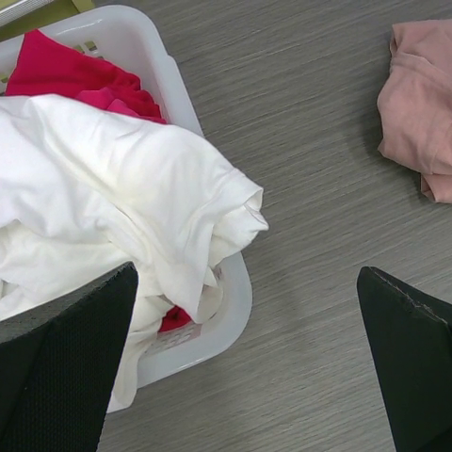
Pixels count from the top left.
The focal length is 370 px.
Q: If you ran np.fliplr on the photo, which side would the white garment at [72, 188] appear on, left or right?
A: Right.
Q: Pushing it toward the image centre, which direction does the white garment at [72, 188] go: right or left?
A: Right.
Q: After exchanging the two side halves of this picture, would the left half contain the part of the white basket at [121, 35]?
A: No.
